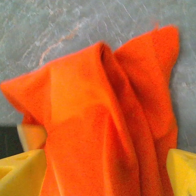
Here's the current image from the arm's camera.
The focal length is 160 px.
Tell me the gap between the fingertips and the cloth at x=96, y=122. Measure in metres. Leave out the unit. 0.057
